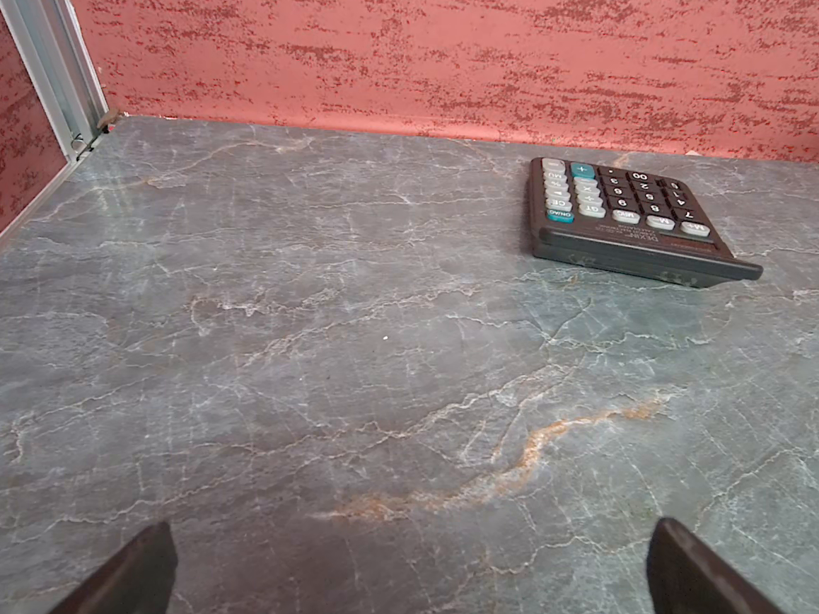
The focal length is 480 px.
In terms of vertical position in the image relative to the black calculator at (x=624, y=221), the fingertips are further down.
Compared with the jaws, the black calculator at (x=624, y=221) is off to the right.
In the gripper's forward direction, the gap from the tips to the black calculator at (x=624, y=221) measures 0.23 m.
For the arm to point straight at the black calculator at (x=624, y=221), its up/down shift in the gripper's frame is 0.02 m down.
